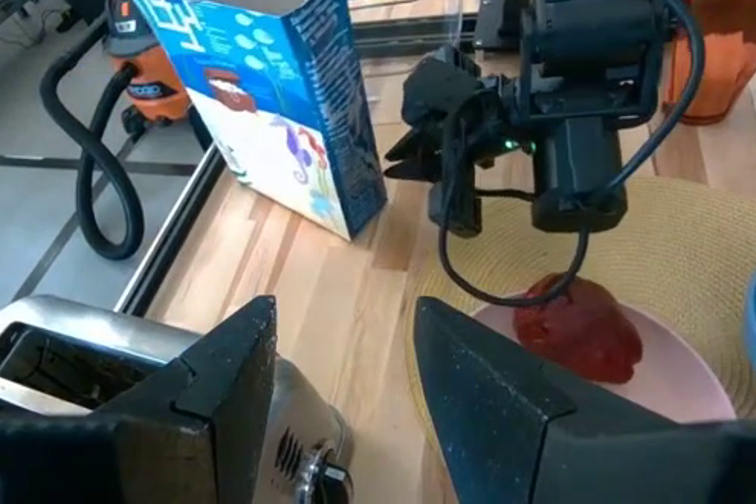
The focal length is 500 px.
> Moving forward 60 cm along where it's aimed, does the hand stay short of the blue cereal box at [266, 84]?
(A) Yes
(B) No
(B)
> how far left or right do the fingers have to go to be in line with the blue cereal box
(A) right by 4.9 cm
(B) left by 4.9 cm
(B)
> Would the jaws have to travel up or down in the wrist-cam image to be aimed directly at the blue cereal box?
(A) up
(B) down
(A)
